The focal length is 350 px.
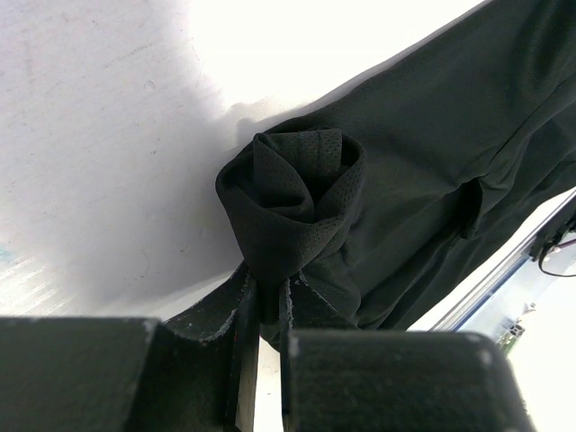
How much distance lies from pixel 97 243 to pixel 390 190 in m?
0.13

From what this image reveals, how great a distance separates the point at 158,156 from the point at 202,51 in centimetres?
3.1

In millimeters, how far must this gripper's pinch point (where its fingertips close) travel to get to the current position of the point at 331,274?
38

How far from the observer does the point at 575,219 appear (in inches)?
19.10

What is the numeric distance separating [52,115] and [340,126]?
93mm

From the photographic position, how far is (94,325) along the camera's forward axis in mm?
34

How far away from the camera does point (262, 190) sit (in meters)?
0.12

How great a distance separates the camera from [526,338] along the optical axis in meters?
0.82

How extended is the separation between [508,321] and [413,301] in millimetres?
674

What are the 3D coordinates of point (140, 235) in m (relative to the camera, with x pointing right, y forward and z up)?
(-0.047, 0.112, -0.005)

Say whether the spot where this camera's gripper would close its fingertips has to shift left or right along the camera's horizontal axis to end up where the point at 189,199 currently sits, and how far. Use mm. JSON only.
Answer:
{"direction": "left", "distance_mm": 26}

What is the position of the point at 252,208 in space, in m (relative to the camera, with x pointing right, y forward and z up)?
(-0.011, 0.112, 0.003)

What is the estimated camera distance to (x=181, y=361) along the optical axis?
0.04 meters

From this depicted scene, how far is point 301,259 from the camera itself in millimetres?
121

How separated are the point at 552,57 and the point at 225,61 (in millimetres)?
182

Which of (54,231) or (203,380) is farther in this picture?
(54,231)

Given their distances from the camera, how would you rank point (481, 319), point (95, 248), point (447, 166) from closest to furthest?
point (95, 248) < point (447, 166) < point (481, 319)

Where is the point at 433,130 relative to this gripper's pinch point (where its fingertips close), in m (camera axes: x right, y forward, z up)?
(0.078, 0.022, 0.060)

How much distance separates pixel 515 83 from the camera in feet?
0.61

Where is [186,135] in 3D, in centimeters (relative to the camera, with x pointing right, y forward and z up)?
(-2.9, 10.3, 2.4)

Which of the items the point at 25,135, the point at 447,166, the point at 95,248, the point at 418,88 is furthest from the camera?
the point at 447,166

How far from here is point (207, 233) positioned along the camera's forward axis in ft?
0.42

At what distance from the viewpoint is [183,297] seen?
0.454ft

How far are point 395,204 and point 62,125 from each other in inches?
5.88

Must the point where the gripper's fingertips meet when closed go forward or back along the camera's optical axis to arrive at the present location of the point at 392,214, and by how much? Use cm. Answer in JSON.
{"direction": "forward", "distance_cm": 3.7}

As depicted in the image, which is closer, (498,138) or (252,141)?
(252,141)

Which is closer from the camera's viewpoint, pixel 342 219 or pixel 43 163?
pixel 43 163
